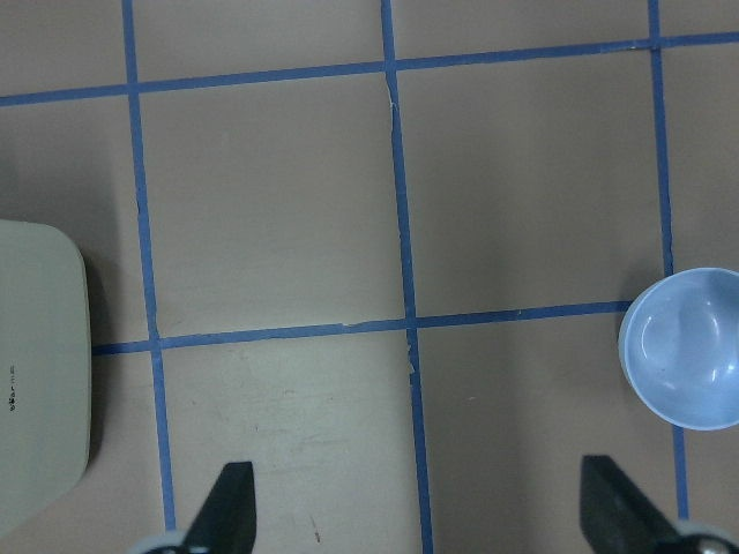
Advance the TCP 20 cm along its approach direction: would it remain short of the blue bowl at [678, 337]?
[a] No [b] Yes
[b] Yes
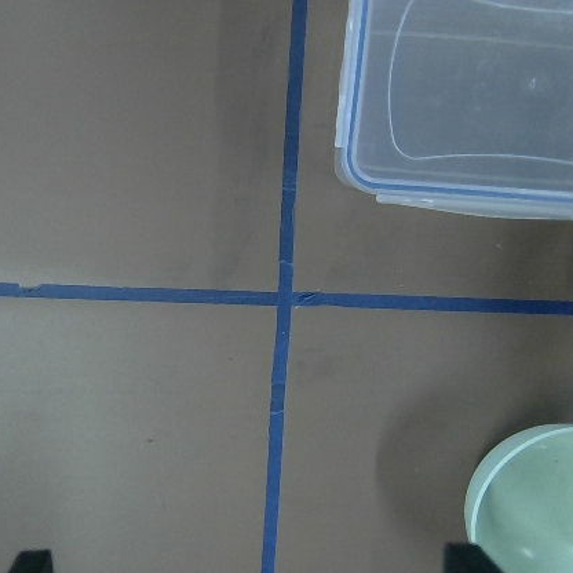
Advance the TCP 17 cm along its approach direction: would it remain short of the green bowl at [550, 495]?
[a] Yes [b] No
[a] Yes
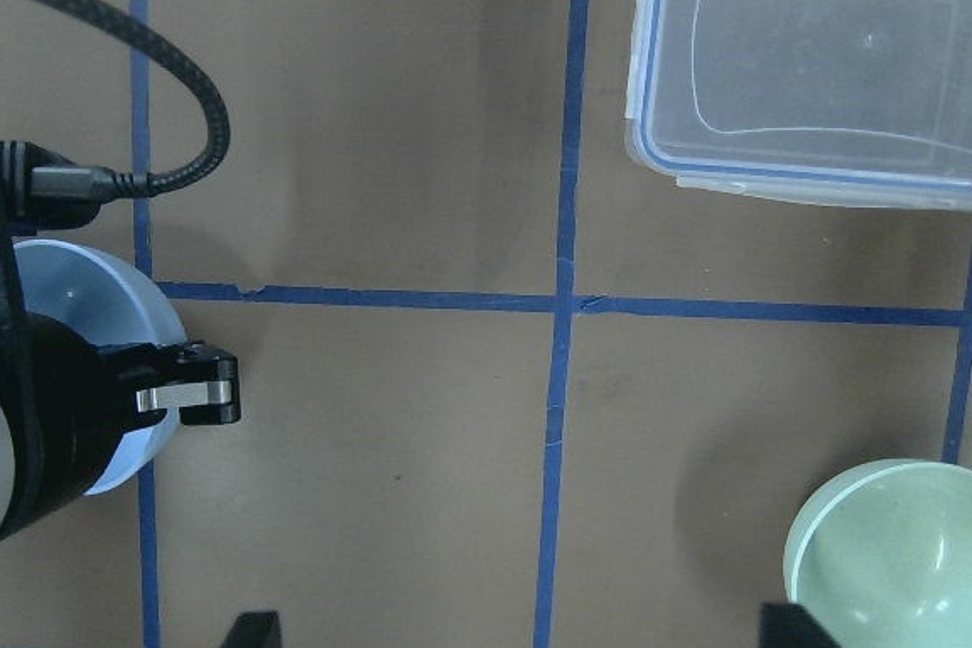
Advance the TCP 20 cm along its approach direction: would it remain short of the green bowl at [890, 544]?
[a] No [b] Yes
[b] Yes
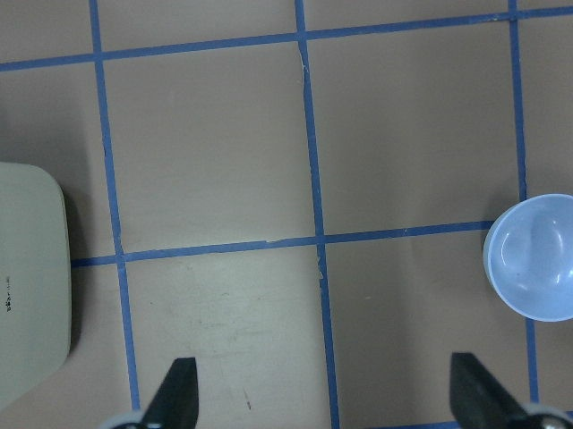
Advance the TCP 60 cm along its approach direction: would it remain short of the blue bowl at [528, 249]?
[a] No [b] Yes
[a] No
